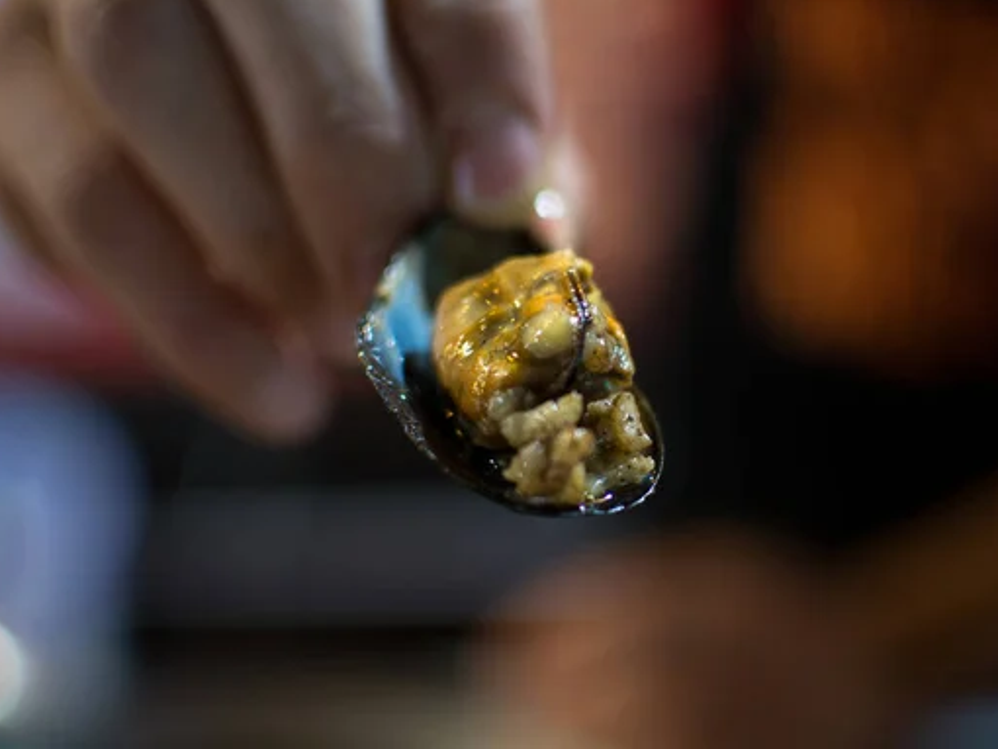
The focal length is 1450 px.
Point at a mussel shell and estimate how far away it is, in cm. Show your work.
Position in the image: (417, 376)
Opposite edges: (394, 259), (554, 513)
Apparent span = sqrt((554 - 394)^2 + (513 - 259)^2) = 300 px
True span: about 5.0 cm
Depth = focal length * true span / apparent span = 1450 * 5.0 / 300 = 24.2 cm
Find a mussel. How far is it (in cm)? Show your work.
Position in the image: (511, 372)
Opposite edges: (398, 255), (636, 505)
Apparent span = sqrt((636 - 398)^2 + (505 - 255)^2) = 345 px
True span: about 5.1 cm
Depth = focal length * true span / apparent span = 1450 * 5.1 / 345 = 21.4 cm
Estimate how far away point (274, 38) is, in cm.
24.1
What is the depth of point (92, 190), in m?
0.28
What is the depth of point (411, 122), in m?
0.26
